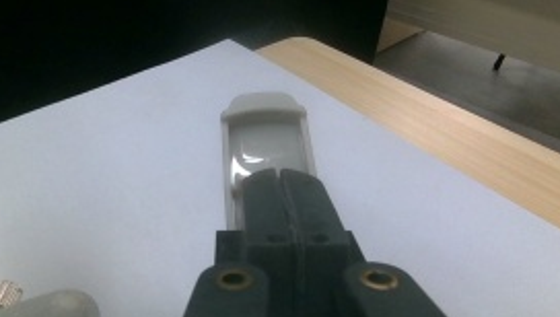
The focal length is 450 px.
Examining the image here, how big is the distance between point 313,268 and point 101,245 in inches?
8.44

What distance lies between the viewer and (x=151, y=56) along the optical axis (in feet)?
2.485

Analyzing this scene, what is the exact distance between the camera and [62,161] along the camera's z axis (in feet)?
1.077

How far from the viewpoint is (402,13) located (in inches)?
60.02

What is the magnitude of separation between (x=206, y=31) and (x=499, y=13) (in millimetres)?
901

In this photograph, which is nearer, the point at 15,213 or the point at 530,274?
the point at 530,274

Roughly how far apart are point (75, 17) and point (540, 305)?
2.132ft

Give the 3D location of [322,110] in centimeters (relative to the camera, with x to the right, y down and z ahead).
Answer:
(3.4, -3.9, 37.6)

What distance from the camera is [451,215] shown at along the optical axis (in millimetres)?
284

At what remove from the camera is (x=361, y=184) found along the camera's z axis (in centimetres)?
30.5

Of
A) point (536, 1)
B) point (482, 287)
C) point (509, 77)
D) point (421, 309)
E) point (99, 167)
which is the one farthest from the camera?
point (509, 77)

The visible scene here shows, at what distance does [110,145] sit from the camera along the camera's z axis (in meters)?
0.343

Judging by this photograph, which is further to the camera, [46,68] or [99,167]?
[46,68]

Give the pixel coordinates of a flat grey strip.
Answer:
(266, 136)

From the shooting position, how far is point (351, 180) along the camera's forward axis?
309 mm

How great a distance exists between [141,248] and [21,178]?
0.409 feet

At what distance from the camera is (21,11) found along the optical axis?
577 mm

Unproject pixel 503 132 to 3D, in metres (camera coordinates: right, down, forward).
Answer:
(0.183, -0.021, 0.388)
